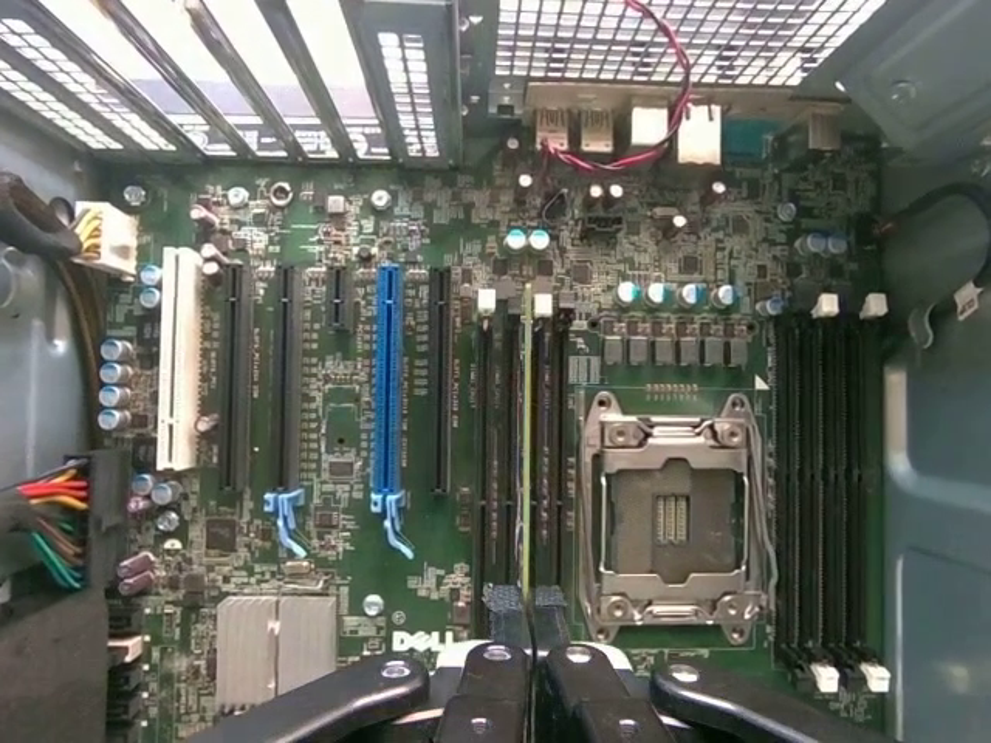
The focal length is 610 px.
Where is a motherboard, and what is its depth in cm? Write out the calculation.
Pixel: (421, 393)
Edges: (119, 447), (879, 429)
Apparent span = sqrt((879 - 119)**2 + (447 - 429)**2) = 760 px
Actual span ~ 31.3 cm
Depth = focal length * actual span / apparent span = 610 * 31.3 / 760 = 25.1 cm
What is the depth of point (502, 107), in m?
0.228
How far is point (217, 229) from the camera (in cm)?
24.8
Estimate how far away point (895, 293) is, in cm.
25.0
